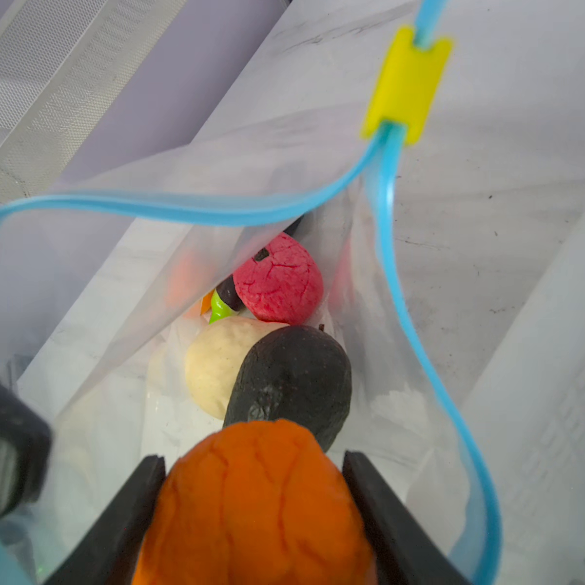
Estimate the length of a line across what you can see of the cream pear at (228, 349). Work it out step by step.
Actual size ≈ 6.3 cm
Opposite edges: (194, 399), (250, 318)
Size in the image = √((250 − 194)² + (399 − 318)²) = 98 px
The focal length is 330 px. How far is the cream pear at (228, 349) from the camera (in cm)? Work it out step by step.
Distance from the camera = focal length × actual size / size in the image = 330 × 6.3 / 98 = 21.2 cm
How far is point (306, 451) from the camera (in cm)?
8.3
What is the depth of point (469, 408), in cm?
10.3
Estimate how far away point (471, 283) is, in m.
0.212
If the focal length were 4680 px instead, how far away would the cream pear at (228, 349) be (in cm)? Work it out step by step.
Distance from the camera = focal length × actual size / size in the image = 4680 × 6.3 / 98 = 300.9 cm
